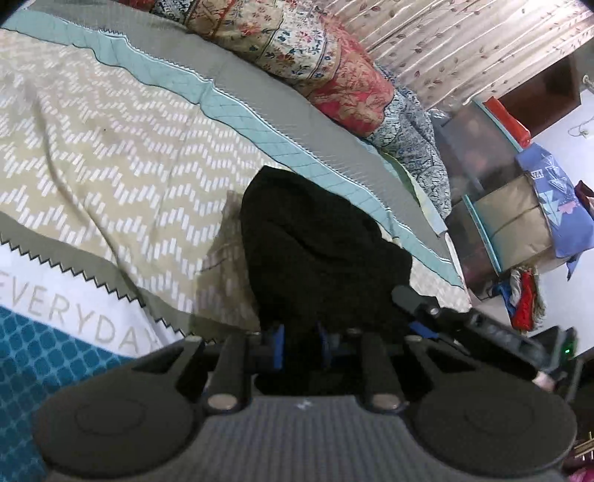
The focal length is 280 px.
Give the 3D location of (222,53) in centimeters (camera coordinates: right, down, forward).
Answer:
(-16.5, -40.2, 42.5)

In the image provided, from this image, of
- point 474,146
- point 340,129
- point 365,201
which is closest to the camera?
point 365,201

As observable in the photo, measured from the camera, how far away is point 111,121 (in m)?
0.195

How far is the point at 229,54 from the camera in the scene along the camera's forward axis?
445 mm

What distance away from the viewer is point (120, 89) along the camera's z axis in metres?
0.224

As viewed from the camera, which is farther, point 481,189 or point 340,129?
point 481,189

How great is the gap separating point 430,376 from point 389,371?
0.012 meters

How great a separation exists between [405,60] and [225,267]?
143.3 centimetres

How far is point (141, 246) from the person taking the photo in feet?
0.592

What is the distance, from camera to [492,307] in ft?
2.755

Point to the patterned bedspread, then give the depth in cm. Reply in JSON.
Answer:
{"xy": [111, 156], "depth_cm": 18.5}

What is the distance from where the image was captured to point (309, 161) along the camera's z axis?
1.499 ft

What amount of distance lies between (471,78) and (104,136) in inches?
67.22

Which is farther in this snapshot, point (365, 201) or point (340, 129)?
point (340, 129)

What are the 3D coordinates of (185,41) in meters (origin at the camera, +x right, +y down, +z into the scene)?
(-0.221, -0.396, 0.361)

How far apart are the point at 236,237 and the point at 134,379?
0.208m

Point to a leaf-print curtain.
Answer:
(464,41)

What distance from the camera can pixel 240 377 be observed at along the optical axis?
0.070 m

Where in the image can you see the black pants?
[316, 245]

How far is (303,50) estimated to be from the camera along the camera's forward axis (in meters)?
0.485
